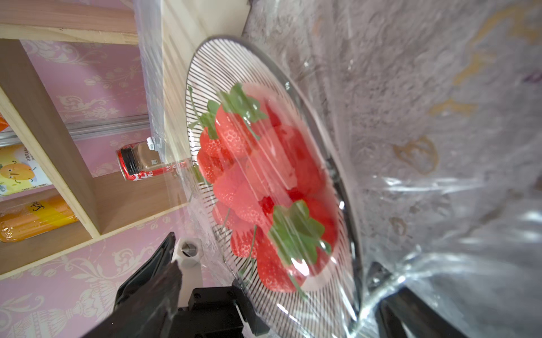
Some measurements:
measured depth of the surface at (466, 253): 0.074 m
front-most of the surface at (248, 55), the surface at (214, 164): The surface at (248, 55)
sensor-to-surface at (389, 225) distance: 0.095 m
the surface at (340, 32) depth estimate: 0.089 m
